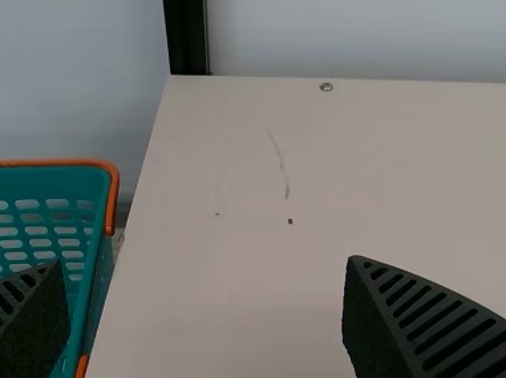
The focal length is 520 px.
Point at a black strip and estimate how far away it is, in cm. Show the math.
Position in the image: (186, 39)
Edges: (165, 16), (205, 14)
Apparent size = sqrt((205 - 165)^2 + (16 - 14)^2) = 40 px
True size ≈ 4.0 cm
Depth = focal length * true size / apparent size = 520 * 4.0 / 40 = 52.0 cm
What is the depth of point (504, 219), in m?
0.412
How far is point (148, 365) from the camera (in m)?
0.326
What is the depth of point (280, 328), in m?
0.344
